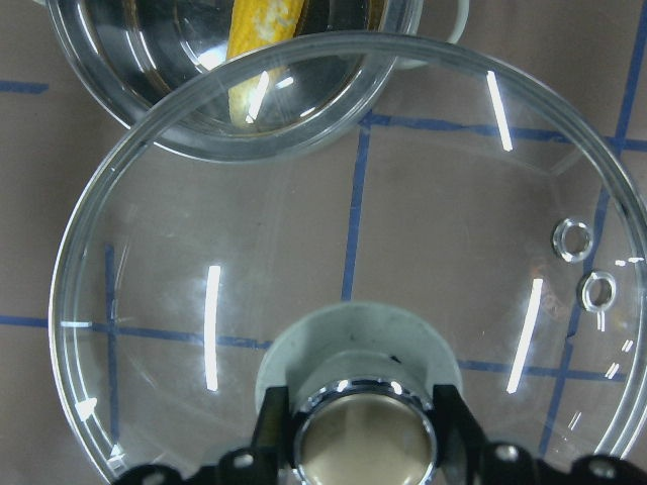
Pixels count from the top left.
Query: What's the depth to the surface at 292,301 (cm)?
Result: Maybe 48.3 cm.
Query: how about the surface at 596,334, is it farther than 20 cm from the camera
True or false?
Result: True.
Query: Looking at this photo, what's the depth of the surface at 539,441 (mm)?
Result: It's 508 mm away.
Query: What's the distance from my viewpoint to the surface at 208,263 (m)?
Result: Close to 0.472 m.
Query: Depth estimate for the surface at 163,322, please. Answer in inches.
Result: That's 19.1 in.
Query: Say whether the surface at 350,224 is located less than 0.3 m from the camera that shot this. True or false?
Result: False.
